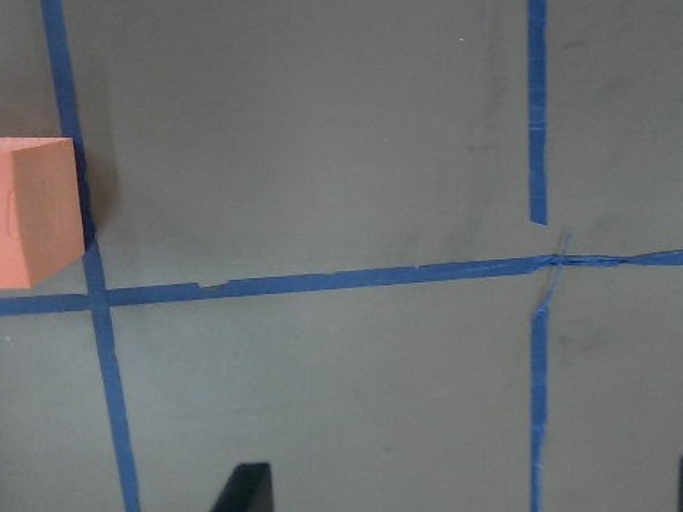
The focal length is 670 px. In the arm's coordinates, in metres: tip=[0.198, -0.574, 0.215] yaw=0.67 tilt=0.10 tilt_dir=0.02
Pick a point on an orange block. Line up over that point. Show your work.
Orange block: pixel (22, 234)
Going straight down, the gripper lands at: (415, 275)
Gap right in the picture: about -0.177 m
Gap up in the picture: about 0.039 m
Picture right, in the arm's axes = (cos(yaw), sin(yaw)) = (cos(0.67), sin(0.67)) = (0.784, 0.621)
Picture up, in the arm's axes = (-sin(yaw), cos(yaw)) = (-0.621, 0.784)
Move = gap right * picture right + gap up * picture up = -0.177 * (0.784, 0.621) + 0.039 * (-0.621, 0.784) = (-0.163, -0.079) m
Target = tip + move = (0.198, -0.574) + (-0.163, -0.079) = (0.035, -0.653) m
Distance to move = sqrt((-0.163)^2 + (-0.079)^2) = 0.181 m
Lined up to begin with (within 0.02 m)? 0.181 >= 0.02, so no
